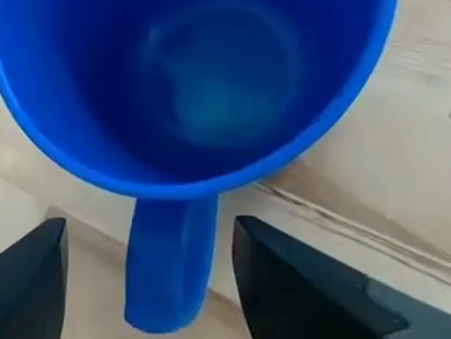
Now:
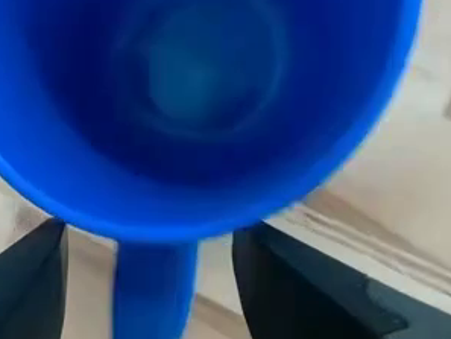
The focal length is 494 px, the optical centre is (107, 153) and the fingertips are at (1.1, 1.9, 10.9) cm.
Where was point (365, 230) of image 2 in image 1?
[380, 229]
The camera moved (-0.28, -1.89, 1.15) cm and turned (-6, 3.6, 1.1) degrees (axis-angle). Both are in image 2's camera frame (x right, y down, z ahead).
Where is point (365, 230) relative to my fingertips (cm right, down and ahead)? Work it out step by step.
In image 1: (380, 229)
Lens distortion: small
Without the rotation = (380, 229) rotated by (6, -3.6, -1.1) degrees = (339, 170)
Shift in y = 170 - 230 = -60 px
Pixels from centre = 170 - 153 = 17 px
Depth = (focal length * move down - pixels from centre * move ahead) / shift = (494 * (-1.89) - 17 * 1.15) / (-60) = (-933.66 - 19.55) / (-60) = -953.21 / (-60) = 15.9 cm
Right of the camera = (x - centre x) * depth / focal length = (365 - 107) * 15.9 / 494 = 8.3 cm
Down from the camera = (y - centre y) * depth / focal length = (230 - 153) * 15.9 / 494 = 2.5 cm
From the fingertips = (right, down, depth) - fingertips = (8.3, 2.5, 15.9) - (1.1, 1.9, 10.9) = (7.2, 0.6, 5.0) cm
Is that point where the fingertips would close? no
